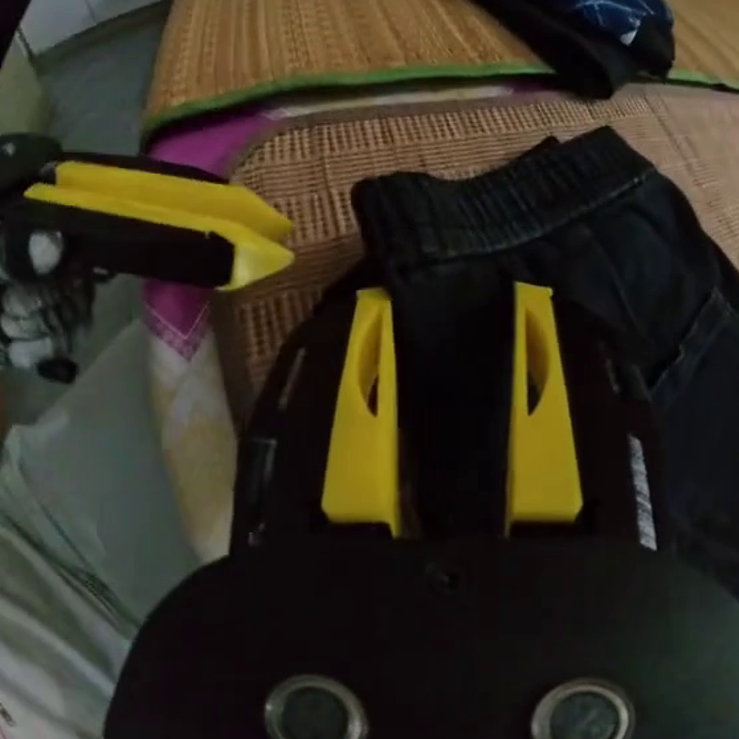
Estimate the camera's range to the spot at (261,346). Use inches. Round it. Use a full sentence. The estimated depth of the spot at (261,346) from the camera is 8 in.
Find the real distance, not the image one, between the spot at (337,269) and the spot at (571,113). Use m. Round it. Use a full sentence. The 3D distance between the spot at (337,269) and the spot at (571,113) comes to 0.24 m.
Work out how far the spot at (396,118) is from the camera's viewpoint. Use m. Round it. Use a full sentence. The spot at (396,118) has a depth from the camera of 0.23 m.
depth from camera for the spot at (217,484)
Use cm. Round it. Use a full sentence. From where the picture was taken, the spot at (217,484) is about 20 cm away.
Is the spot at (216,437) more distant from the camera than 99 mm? Yes.
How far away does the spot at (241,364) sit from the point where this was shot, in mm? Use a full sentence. The camera is separated from the spot at (241,364) by 206 mm.
